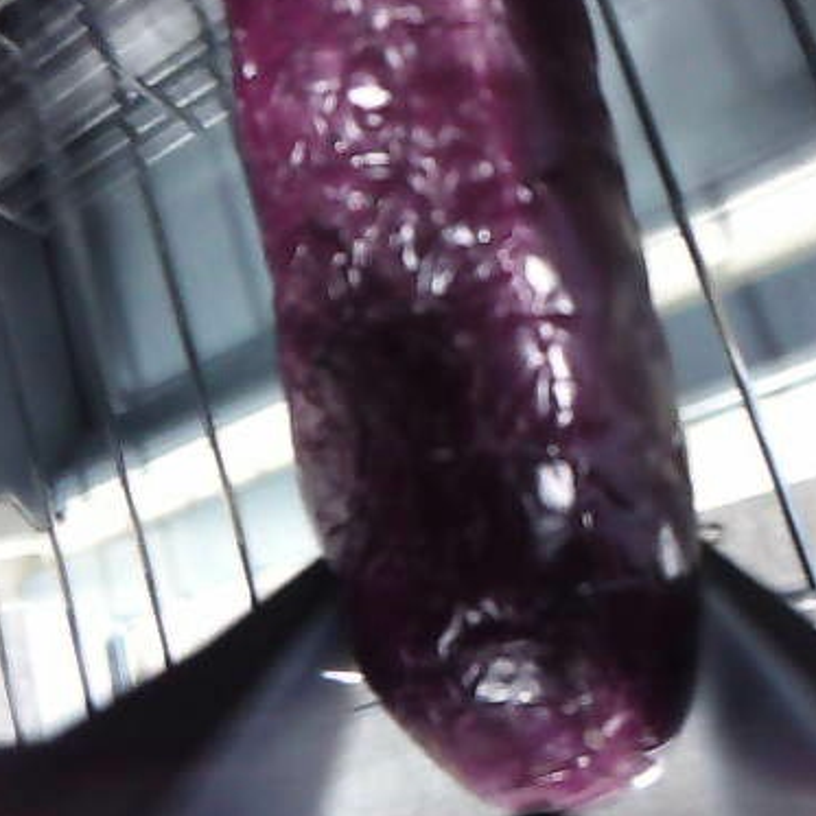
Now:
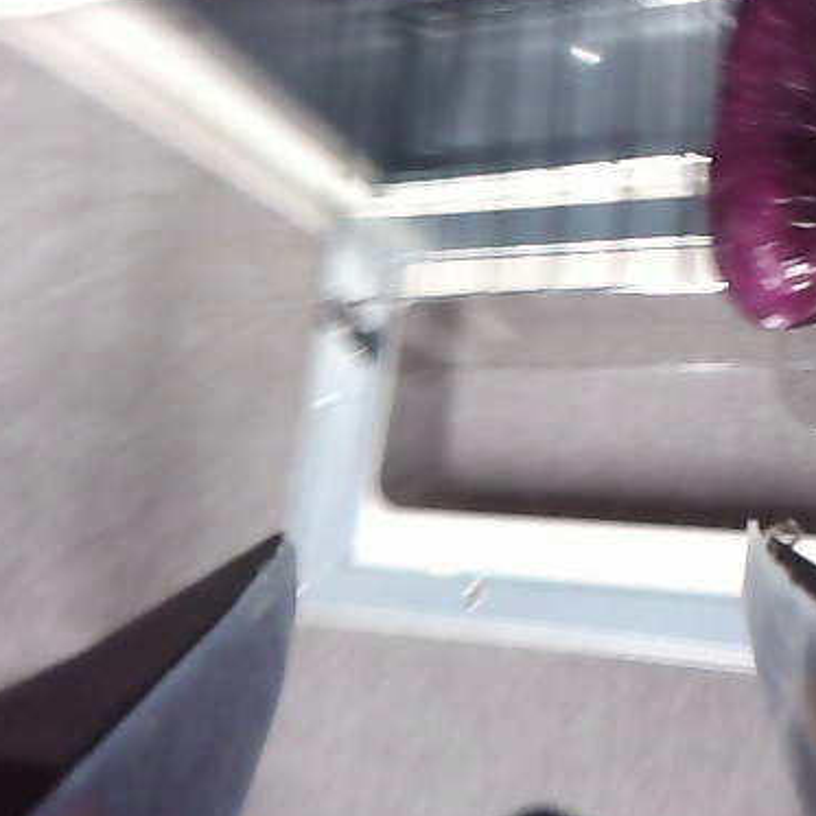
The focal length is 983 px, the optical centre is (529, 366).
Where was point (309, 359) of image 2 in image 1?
hidden
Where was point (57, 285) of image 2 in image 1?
out of view
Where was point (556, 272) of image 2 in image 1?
hidden
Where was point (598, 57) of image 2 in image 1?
hidden
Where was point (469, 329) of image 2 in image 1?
hidden
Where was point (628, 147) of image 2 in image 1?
hidden
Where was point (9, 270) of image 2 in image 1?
out of view
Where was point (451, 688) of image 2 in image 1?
out of view
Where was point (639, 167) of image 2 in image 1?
hidden
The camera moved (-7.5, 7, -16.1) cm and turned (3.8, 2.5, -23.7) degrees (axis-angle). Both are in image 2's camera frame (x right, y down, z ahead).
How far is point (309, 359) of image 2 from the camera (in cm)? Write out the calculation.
Match in image 1: hidden, so can't triangulate
Depth ≈ 44.6 cm
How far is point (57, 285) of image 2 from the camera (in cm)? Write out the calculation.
Match in image 1: out of view, so can't triangulate
Depth ≈ 51.4 cm
